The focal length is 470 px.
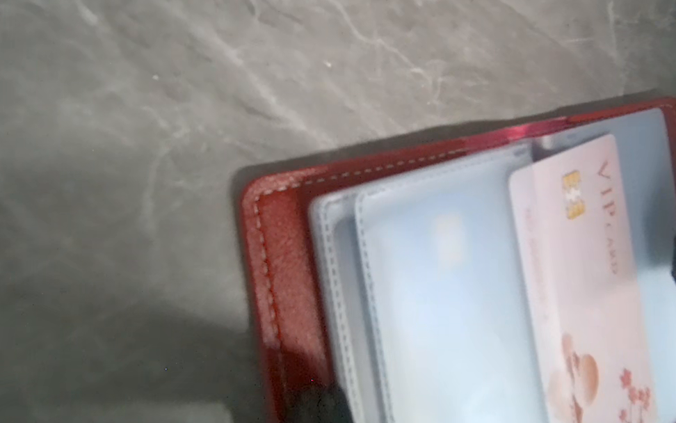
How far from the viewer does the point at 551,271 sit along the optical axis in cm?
13.0

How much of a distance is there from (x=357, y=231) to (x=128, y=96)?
0.052 meters

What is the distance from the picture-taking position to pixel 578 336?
0.449ft

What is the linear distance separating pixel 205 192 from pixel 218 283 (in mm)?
17

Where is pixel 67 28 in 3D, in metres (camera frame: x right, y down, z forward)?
(-0.047, -0.030, 0.076)

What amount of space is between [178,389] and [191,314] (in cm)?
1.3

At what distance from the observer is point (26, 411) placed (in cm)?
7.9

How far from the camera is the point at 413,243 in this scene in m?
0.108

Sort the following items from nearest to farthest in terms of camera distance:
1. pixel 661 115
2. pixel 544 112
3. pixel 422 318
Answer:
1. pixel 422 318
2. pixel 544 112
3. pixel 661 115

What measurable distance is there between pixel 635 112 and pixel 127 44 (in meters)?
0.149

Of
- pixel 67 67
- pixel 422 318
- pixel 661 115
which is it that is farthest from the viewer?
pixel 661 115

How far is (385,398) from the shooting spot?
0.351 ft

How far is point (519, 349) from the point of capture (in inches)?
4.92

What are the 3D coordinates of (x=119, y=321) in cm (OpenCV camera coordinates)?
(-3.9, 1.8, 8.4)

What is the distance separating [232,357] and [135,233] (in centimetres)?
3.0

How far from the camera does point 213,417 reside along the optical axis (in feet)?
0.308

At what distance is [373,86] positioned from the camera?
0.104 m

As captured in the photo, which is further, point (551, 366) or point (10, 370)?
point (551, 366)

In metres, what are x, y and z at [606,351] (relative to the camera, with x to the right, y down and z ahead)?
(0.078, 0.037, 0.144)

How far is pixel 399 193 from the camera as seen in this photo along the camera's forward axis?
0.105m

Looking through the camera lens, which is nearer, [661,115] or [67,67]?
[67,67]

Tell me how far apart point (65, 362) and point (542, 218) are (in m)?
0.113

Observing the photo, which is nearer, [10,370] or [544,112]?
[10,370]
